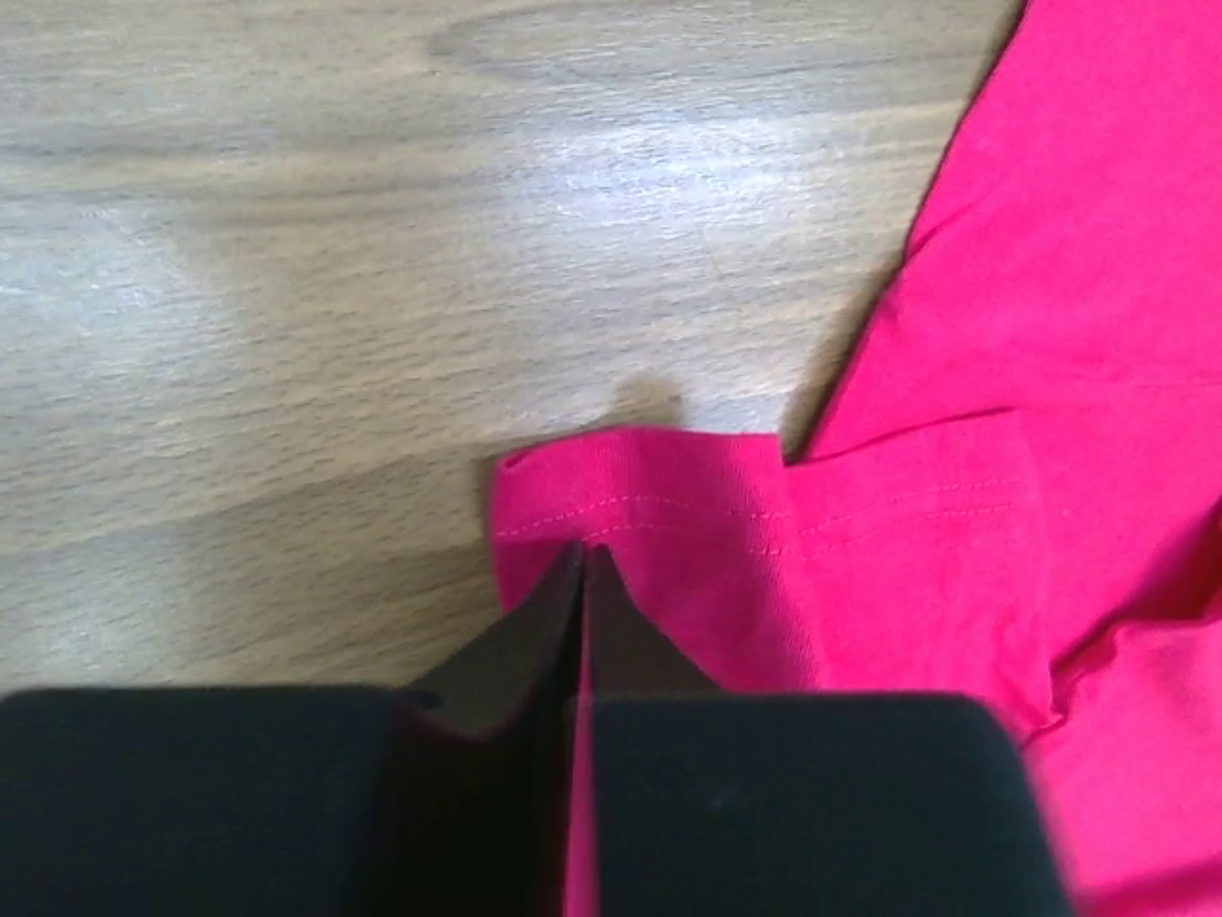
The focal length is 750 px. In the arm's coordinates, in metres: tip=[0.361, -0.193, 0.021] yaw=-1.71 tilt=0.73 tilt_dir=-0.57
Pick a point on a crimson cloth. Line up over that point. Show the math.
Crimson cloth: pixel (990, 530)
Going straight down, the gripper lands at: (576, 554)
Error right in the image ≈ 0.104 m
Error up in the image ≈ -0.004 m
Image right, in the arm's axes = (cos(yaw), sin(yaw)) = (cos(-1.71), sin(-1.71)) = (-0.139, -0.990)
Image up, in the arm's axes = (-sin(yaw), cos(yaw)) = (0.990, -0.139)
Move = error right × image right + error up × image up = 0.104 × (-0.139, -0.990) + (-0.004) × (0.990, -0.139) = (-0.018, -0.102) m
Target = tip + move = (0.361, -0.193) + (-0.018, -0.102) = (0.343, -0.295) m
Length of the move = √((-0.018)² + (-0.102)²) = 0.104 m
Lined up before moving (within 0.02 m)? 0.104 ≥ 0.02, so no
